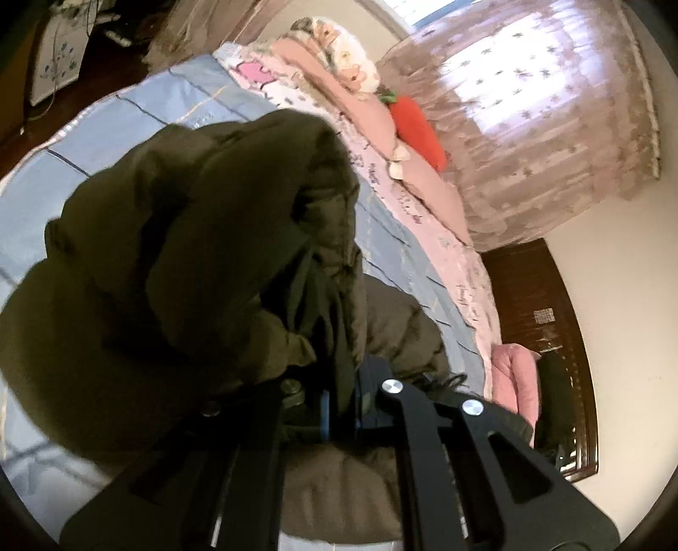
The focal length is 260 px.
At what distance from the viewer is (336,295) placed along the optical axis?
3.41 inches

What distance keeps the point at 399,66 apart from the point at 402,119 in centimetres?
28.7

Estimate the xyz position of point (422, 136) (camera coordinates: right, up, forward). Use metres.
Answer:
(0.416, 0.668, 1.139)

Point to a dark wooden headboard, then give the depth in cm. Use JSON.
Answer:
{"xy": [551, 339], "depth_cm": 120.7}

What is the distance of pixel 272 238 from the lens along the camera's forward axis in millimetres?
68

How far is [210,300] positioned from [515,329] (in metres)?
1.855

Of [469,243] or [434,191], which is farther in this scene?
[469,243]

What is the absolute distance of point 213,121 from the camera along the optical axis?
0.380 m

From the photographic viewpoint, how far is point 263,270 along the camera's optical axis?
0.068m

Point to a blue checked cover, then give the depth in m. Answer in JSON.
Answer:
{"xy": [161, 98], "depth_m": 0.305}

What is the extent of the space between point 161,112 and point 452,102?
131.0 centimetres

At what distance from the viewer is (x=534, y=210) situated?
146.3 centimetres

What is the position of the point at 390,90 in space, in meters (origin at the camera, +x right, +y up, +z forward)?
(0.254, 0.879, 1.047)

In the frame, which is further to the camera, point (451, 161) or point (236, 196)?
point (451, 161)

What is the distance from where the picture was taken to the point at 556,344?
1164 millimetres

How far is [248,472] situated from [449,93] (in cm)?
147.8

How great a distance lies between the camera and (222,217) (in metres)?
0.061

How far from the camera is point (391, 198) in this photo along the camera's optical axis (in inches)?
33.78

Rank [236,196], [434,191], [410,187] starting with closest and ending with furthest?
[236,196]
[410,187]
[434,191]

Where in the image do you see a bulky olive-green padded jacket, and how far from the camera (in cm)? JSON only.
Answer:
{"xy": [204, 271], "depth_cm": 6.1}

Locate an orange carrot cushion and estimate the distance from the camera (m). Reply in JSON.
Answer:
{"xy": [418, 132], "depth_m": 1.122}
